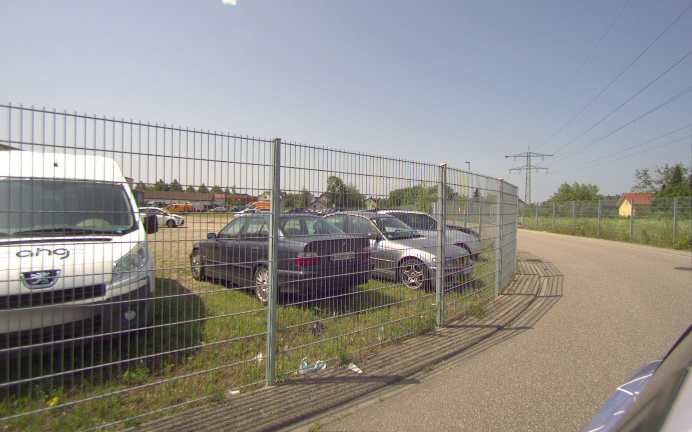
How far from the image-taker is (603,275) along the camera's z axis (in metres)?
8.64

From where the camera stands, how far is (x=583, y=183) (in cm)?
7250

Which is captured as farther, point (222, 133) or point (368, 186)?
point (368, 186)

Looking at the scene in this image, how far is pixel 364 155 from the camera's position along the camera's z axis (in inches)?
148

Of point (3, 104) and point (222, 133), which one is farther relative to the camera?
point (222, 133)

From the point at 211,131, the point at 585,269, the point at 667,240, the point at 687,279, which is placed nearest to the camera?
the point at 211,131

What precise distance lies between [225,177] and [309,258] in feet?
7.75

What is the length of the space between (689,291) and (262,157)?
860 centimetres

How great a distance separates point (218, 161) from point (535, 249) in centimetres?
1447

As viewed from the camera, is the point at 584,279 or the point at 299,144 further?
the point at 584,279

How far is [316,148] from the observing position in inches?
133

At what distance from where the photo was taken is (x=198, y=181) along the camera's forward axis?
273cm

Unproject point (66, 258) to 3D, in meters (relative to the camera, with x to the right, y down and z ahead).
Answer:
(-2.47, 0.40, 3.22)

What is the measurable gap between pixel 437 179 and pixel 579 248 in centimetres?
1340

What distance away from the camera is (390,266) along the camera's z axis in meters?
7.06

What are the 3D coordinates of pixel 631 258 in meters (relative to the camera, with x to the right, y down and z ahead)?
(9.43, 1.45, 11.63)

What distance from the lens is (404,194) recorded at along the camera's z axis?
13.7 ft

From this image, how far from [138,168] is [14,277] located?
1527 millimetres

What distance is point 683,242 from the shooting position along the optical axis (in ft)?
47.0

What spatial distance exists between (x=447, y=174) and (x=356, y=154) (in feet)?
5.25

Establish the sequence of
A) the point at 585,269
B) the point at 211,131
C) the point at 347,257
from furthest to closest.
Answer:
the point at 585,269 → the point at 347,257 → the point at 211,131

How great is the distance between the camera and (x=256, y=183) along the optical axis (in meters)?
2.97

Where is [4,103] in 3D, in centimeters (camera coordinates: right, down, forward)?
(-199, -62, 212)
